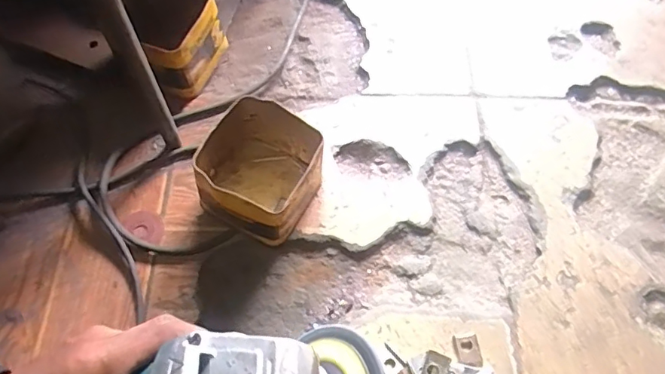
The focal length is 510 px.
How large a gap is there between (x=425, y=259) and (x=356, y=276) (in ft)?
0.281

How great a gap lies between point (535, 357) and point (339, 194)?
0.942 ft

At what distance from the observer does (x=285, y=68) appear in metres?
0.740

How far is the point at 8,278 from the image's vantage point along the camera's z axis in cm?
58.1

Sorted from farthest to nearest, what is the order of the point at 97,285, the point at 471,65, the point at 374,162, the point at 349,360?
the point at 471,65 > the point at 374,162 > the point at 97,285 > the point at 349,360

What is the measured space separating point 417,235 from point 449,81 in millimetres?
239

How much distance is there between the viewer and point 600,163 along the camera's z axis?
2.196 ft

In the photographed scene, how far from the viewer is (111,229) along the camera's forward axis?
1.963 ft

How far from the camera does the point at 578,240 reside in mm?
607

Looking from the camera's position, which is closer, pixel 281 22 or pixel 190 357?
pixel 190 357

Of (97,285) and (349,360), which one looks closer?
(349,360)

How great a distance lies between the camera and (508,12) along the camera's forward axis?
0.816 meters

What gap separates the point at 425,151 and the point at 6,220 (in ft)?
1.706

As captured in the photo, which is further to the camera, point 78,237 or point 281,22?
point 281,22

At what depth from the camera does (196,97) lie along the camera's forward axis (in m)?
0.701

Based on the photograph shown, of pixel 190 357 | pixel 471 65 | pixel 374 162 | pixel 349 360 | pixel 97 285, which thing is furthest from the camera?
pixel 471 65

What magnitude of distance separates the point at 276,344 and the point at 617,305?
1.538ft

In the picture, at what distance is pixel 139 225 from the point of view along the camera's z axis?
60.8cm

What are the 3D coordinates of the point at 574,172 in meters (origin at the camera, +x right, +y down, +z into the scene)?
(0.312, -0.019, 0.652)

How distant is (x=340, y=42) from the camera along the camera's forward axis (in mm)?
773

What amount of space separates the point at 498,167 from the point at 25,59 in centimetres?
65.6

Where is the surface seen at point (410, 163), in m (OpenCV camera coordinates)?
(0.101, -0.031, 0.654)

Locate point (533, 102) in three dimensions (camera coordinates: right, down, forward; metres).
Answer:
(0.282, -0.118, 0.711)
